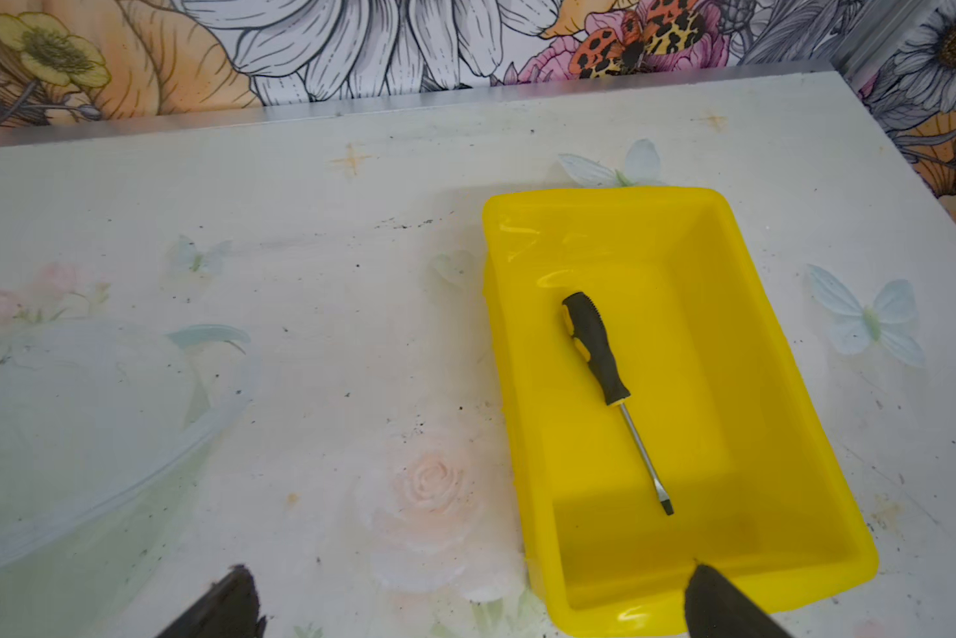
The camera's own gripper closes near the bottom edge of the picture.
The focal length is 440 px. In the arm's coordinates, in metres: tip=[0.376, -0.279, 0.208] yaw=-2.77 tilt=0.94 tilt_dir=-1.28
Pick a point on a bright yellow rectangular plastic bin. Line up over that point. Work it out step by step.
Bright yellow rectangular plastic bin: at (648, 248)
Spot straight below the gripper: (437, 590)
Error right in the picture: about 0.162 m
Error up in the picture: about 0.230 m
Picture right, in the arm's axes = (cos(yaw), sin(yaw)) = (cos(-2.77), sin(-2.77)) = (-0.932, -0.363)
Picture up, in the arm's axes = (-sin(yaw), cos(yaw)) = (0.363, -0.932)
Move = error right * picture right + error up * picture up = 0.162 * (-0.932, -0.363) + 0.230 * (0.363, -0.932) = (-0.067, -0.273) m
Target = tip + move = (0.376, -0.279) + (-0.067, -0.273) = (0.309, -0.552) m
Length of the move = sqrt((-0.067)^2 + (-0.273)^2) = 0.281 m
Lined up to begin with (within 0.02 m)? 0.281 >= 0.02, so no
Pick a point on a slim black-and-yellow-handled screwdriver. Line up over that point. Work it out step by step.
Slim black-and-yellow-handled screwdriver: at (583, 321)
Spot straight below the gripper: (437, 590)
Error right in the picture: about 0.100 m
Error up in the picture: about 0.164 m
Picture right, in the arm's axes = (cos(yaw), sin(yaw)) = (cos(-2.77), sin(-2.77)) = (-0.932, -0.363)
Picture up, in the arm's axes = (-sin(yaw), cos(yaw)) = (0.363, -0.932)
Move = error right * picture right + error up * picture up = 0.100 * (-0.932, -0.363) + 0.164 * (0.363, -0.932) = (-0.034, -0.189) m
Target = tip + move = (0.376, -0.279) + (-0.034, -0.189) = (0.342, -0.468) m
Length of the move = sqrt((-0.034)^2 + (-0.189)^2) = 0.192 m
Lined up to begin with (within 0.02 m)? 0.192 >= 0.02, so no
